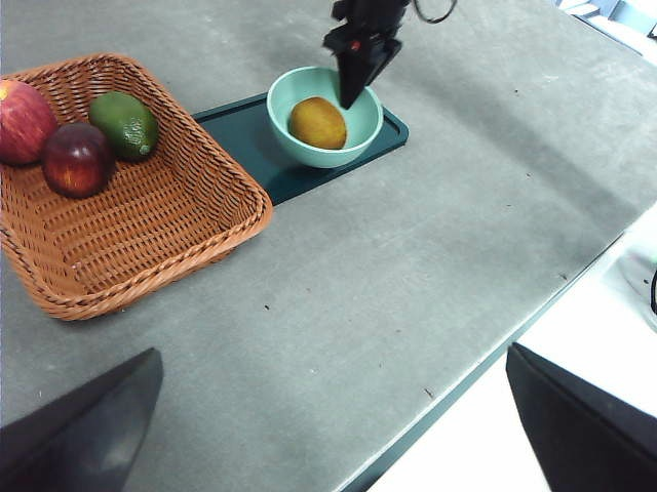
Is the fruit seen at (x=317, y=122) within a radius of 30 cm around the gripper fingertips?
No

